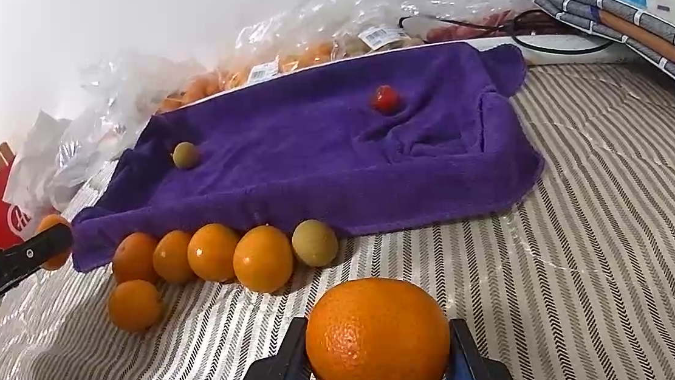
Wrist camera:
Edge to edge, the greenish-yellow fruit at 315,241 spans 2.5 cm.
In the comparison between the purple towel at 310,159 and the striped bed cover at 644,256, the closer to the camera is the striped bed cover.
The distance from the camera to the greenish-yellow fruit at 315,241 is 18.7 cm.
